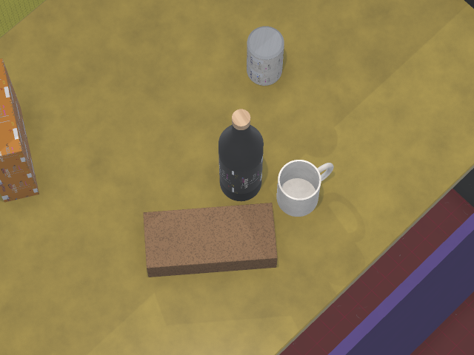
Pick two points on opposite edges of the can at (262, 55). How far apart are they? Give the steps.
Physical span ≈ 6.3 cm
Edges: (247, 54), (282, 57)
Span in the image = √((282 − 247)² + (57 − 54)²) = 35 px
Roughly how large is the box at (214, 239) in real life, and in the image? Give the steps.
Physical span ≈ 22.5 cm
Edges: (145, 244), (274, 235)
Span in the image = √((274 − 145)² + (244 − 235)²) = 129 px
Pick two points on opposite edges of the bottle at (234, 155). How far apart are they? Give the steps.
Physical span ≈ 7.3 cm
Edges: (218, 155), (262, 155)
Span in the image = 262 − 218 = 44 px
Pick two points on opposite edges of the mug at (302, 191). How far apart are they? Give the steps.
Physical span ≈ 10.3 cm
Edges: (300, 216), (306, 161)
Span in the image = √((306 − 300)² + (216 − 161)²) = 55 px
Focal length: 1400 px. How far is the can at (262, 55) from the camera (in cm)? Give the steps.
Distance from the camera = focal length × physical span / span in the image = 1400 × 6.3 / 35 = 252.0 cm
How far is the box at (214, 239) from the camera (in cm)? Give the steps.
Distance from the camera = focal length × physical span / span in the image = 1400 × 22.5 / 129 = 244.2 cm
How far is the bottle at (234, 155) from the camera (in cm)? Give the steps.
Distance from the camera = focal length × physical span / span in the image = 1400 × 7.3 / 44 = 232.3 cm
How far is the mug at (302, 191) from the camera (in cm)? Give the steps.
Distance from the camera = focal length × physical span / span in the image = 1400 × 10.3 / 55 = 262.2 cm
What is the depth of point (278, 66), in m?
2.54
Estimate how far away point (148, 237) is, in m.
2.44
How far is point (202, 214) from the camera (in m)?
2.45
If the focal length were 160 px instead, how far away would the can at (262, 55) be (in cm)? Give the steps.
Distance from the camera = focal length × physical span / span in the image = 160 × 6.3 / 35 = 28.8 cm
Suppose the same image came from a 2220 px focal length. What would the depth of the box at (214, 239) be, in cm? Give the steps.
Distance from the camera = focal length × physical span / span in the image = 2220 × 22.5 / 129 = 387.2 cm
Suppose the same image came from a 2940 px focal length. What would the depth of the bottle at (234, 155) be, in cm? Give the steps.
Distance from the camera = focal length × physical span / span in the image = 2940 × 7.3 / 44 = 487.8 cm
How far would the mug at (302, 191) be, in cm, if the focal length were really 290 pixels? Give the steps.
Distance from the camera = focal length × physical span / span in the image = 290 × 10.3 / 55 = 54.3 cm
